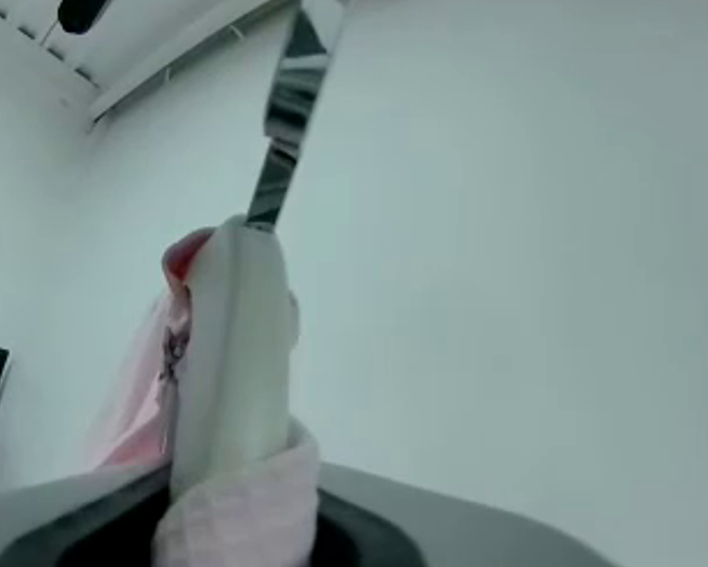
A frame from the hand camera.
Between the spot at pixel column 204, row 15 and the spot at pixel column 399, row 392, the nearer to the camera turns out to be the spot at pixel column 399, row 392.
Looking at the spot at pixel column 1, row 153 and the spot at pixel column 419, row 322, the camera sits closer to the spot at pixel column 419, row 322.
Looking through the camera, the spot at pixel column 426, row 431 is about twenty-one inches away.
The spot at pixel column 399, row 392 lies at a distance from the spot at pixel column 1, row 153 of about eighty-three inches.
